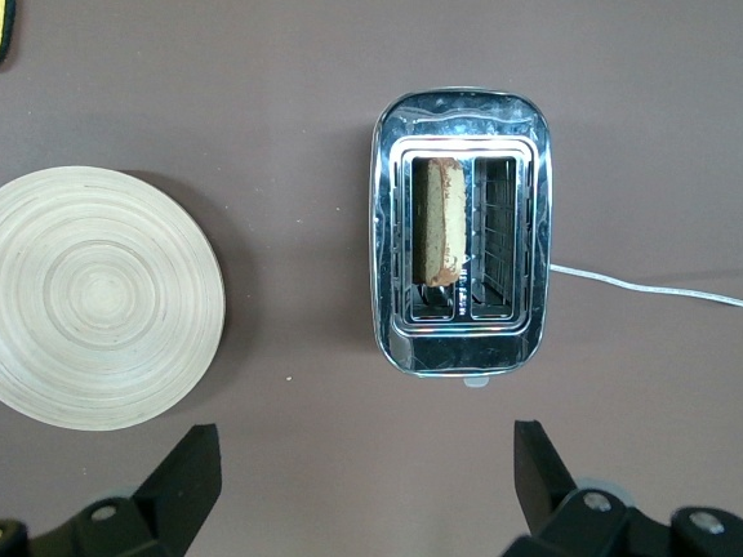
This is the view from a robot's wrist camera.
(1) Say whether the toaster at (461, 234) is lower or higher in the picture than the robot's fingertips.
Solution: Higher
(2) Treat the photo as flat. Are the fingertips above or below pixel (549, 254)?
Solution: Below
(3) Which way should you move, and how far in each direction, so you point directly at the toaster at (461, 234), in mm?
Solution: Right 65 mm, then up 42 mm
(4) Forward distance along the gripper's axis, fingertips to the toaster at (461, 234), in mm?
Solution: Approx. 265 mm
